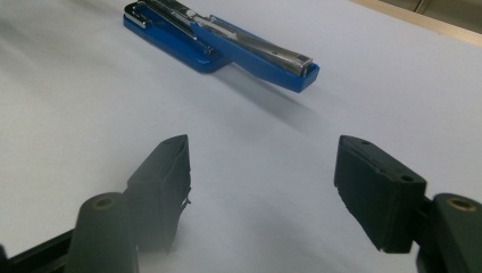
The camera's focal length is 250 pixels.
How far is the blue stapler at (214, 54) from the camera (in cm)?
20.4
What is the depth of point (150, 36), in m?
0.234
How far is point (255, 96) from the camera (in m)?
0.200
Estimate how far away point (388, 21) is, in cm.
30.6
